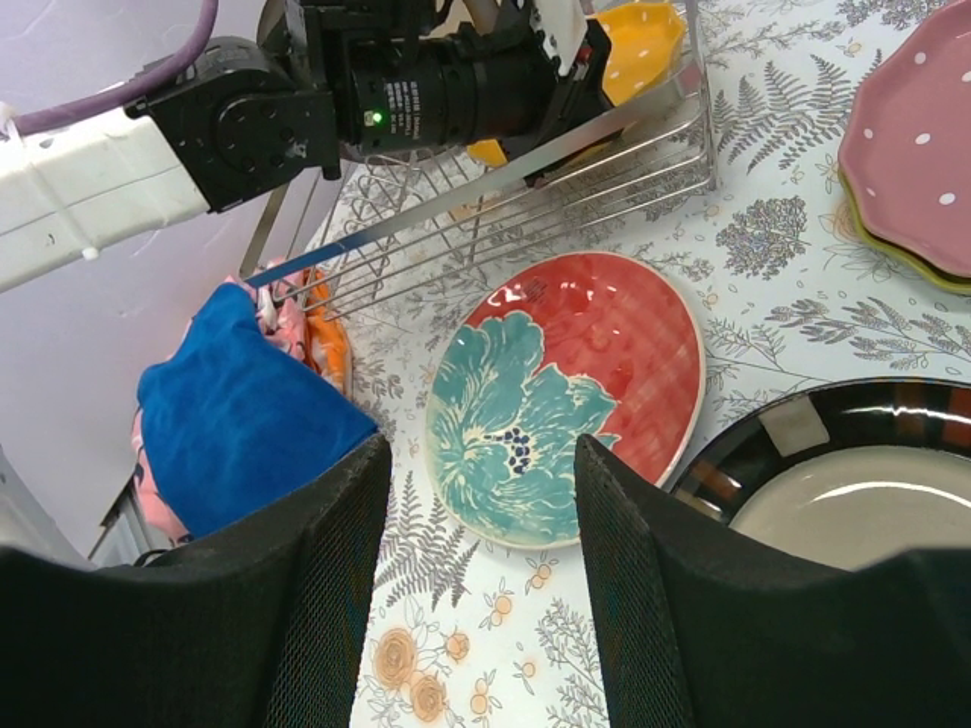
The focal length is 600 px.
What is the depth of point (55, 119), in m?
0.267
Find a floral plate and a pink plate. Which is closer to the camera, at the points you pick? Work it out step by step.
Floral plate: at (581, 348), depth ≈ 42.4 cm
Pink plate: at (905, 150), depth ≈ 33.0 cm
Depths: 33.0 < 42.4
Closer: pink plate
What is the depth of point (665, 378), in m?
0.369
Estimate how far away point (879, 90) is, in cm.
34.3
